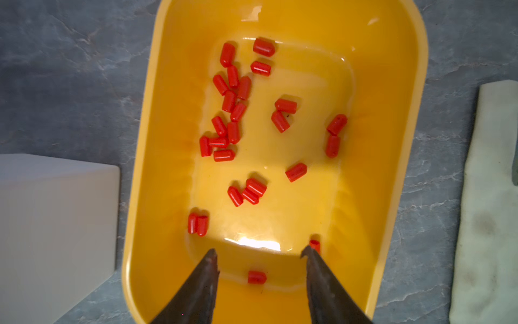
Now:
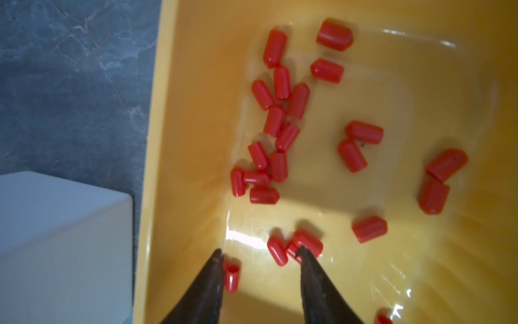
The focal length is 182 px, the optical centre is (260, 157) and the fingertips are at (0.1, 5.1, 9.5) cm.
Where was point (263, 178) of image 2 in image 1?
[223, 142]
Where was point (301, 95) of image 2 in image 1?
[245, 84]
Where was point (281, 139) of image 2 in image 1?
[234, 113]
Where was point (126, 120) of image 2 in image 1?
[118, 108]
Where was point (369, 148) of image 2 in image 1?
[291, 117]
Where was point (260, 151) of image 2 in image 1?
[220, 122]
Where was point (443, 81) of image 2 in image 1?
[331, 74]
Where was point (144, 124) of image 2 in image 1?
[132, 109]
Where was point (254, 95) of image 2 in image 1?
[214, 84]
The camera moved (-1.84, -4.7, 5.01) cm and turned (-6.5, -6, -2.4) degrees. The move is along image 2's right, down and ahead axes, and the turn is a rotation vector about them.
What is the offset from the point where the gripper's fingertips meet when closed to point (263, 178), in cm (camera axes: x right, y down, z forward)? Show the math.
In image 1: (223, 142)
Lens distortion: small
Corrected for the turn = (223, 142) rotated by (6.5, 6, 2.4) degrees = (243, 120)
Parallax in y = 120 − 178 = -58 px
Pixels from centre = 120 − 157 = -37 px
Depth = (focal length × move down − pixels from centre × move ahead) / parallax = (182 × (-4.7) − (-37) × 5.01) / (-58) = (-855.4 − (-185.37)) / (-58) = -670.03 / (-58) = 11.6 cm
Right of the camera = (x − centre x) × depth / focal length = (263 − 260) × 11.6 / 182 = 0.2 cm
Down from the camera = (y − centre y) × depth / focal length = (178 − 157) × 11.6 / 182 = 1.3 cm
From the fingertips = (right, down, depth) − fingertips = (0.2, 1.3, 11.6) − (0.1, 5.1, 9.5) = (0.1, -3.8, 2.1) cm
Between the fingers? no
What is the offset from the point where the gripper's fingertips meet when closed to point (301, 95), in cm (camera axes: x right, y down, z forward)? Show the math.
In image 1: (245, 84)
Lens distortion: small, but non-square pixels can throw off triangulation
Estimated depth ≈ 10.7 cm
Right of the camera ≈ 2.4 cm
Down from the camera ≈ -3.4 cm
From the fingertips = (right, down, depth) − fingertips = (2.4, -3.4, 10.7) − (0.1, 5.1, 9.5) = (2.3, -8.5, 1.2) cm
Between the fingers? no
